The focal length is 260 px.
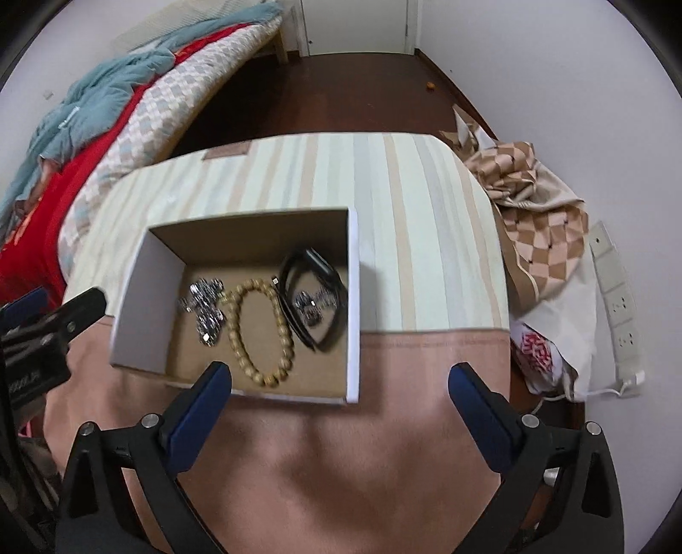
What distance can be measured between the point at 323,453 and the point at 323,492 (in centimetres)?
3.5

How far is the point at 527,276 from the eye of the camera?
45.3cm

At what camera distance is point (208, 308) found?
0.714 ft

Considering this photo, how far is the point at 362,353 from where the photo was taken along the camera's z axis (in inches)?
7.83

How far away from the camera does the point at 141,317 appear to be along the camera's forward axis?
0.172 meters

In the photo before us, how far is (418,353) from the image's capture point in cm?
19.6

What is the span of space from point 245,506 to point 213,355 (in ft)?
0.451

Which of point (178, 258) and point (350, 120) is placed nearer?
point (178, 258)

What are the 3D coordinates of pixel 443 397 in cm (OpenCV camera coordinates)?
(8.1, 8.4, 18.1)

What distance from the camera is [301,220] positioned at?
17.7cm

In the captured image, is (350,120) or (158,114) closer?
(158,114)

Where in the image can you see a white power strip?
[618, 298]

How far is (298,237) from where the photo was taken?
0.194 metres

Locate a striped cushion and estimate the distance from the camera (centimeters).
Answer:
(426,222), 24.0 centimeters

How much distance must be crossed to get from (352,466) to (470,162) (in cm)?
68.5

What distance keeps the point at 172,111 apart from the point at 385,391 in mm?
725

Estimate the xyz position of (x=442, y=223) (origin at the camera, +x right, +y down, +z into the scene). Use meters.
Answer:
(0.101, -0.065, 0.238)

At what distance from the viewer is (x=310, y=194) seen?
262mm
